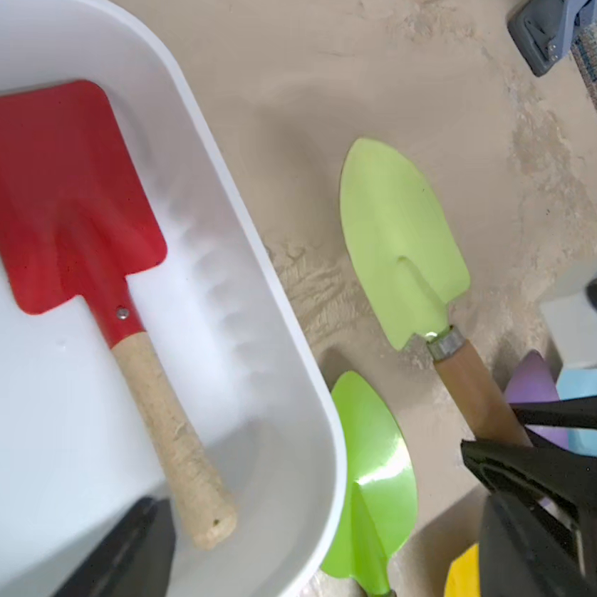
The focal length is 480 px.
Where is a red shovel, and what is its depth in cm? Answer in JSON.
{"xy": [60, 188], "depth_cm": 21.8}
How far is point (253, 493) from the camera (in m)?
0.243
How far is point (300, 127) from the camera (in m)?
0.309
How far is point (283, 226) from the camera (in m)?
0.286
